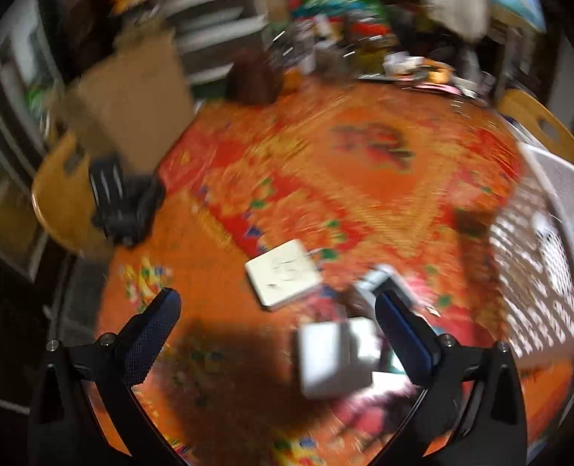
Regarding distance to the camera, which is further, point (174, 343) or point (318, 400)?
point (174, 343)

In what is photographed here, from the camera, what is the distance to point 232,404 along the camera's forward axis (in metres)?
0.157

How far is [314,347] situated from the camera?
5.97 inches

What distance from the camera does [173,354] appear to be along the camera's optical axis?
182 mm

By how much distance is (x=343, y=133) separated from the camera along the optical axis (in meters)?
0.332

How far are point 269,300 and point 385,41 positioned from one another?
1.993ft

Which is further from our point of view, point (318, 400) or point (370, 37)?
point (370, 37)

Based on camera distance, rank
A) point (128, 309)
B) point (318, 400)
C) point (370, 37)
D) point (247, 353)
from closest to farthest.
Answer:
1. point (318, 400)
2. point (247, 353)
3. point (128, 309)
4. point (370, 37)

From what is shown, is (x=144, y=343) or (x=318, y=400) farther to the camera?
(x=318, y=400)

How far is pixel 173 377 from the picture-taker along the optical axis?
16.9 cm

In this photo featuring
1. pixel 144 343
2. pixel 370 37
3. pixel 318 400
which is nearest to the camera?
pixel 144 343

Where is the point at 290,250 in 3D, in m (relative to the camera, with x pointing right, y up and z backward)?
(0.003, -0.016, -0.205)

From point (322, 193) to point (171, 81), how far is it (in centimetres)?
33.1

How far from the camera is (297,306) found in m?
0.204

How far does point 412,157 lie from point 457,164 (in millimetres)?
88

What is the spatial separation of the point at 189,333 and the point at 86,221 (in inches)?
15.32

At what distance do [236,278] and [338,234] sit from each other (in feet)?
0.375

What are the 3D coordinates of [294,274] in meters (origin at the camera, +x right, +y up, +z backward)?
(0.006, -0.035, -0.192)

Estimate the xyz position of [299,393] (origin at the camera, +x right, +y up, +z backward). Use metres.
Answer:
(0.012, -0.138, -0.161)

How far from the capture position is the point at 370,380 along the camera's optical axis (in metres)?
0.134

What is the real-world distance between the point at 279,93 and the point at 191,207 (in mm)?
303

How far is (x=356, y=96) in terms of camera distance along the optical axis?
15.88 inches

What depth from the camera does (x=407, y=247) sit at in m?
0.223
